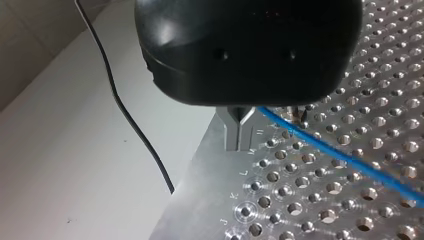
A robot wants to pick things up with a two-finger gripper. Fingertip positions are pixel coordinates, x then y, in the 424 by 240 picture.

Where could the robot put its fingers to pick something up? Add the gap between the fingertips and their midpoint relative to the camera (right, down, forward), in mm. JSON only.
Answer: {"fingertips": [[244, 130], [342, 142]], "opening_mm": 73, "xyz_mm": [55, 5, 224]}

